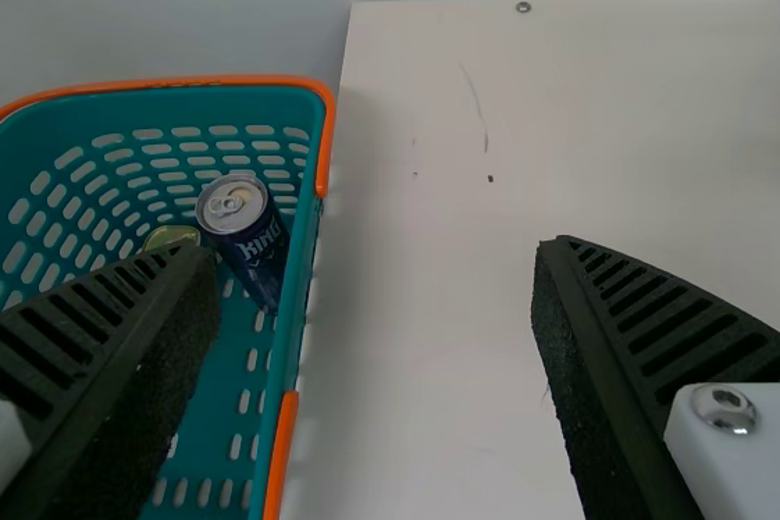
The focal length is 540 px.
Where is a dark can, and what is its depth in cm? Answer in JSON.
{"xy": [239, 220], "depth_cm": 39.7}
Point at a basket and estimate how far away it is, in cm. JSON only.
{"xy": [75, 170], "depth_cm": 46.8}
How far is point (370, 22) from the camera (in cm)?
52.7
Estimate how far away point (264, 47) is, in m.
0.597
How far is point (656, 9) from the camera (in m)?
0.511
